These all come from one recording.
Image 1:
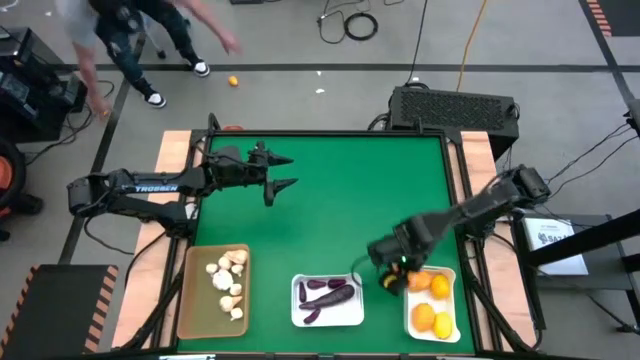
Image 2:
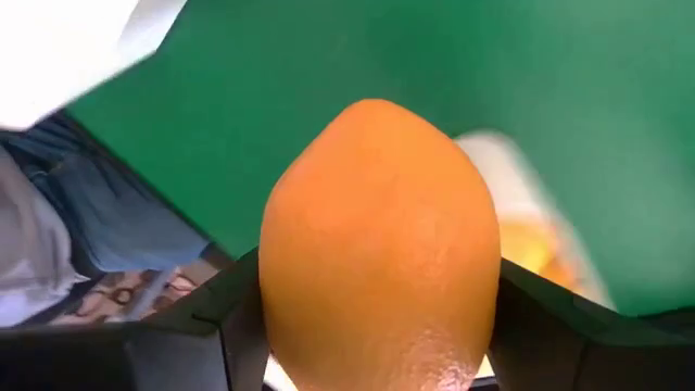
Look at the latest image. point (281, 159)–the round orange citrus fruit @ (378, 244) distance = 17.2 cm
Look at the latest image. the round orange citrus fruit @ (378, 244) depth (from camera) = 6.8 cm
